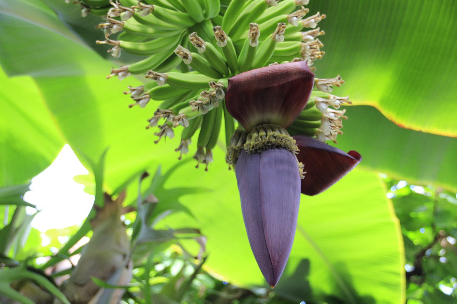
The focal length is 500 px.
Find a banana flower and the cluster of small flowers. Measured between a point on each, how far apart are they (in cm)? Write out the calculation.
Banana flower: at (277, 158), depth ≈ 57.7 cm
Cluster of small flowers: at (330, 113), depth ≈ 65.0 cm
Difference in the image plane ≈ 9.5 cm
Depth difference = 65.0 − 57.7 = 7.3 cm
Distance = √(difference in the image plane² + depth difference²) = √(9.5² + 7.3²) = 12.0 cm
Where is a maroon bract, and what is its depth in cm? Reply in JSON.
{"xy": [270, 94], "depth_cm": 57.9}
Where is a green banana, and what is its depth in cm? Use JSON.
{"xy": [182, 79], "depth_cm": 64.7}
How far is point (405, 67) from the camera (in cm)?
89.5
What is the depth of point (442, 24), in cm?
85.4
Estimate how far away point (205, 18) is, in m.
0.755
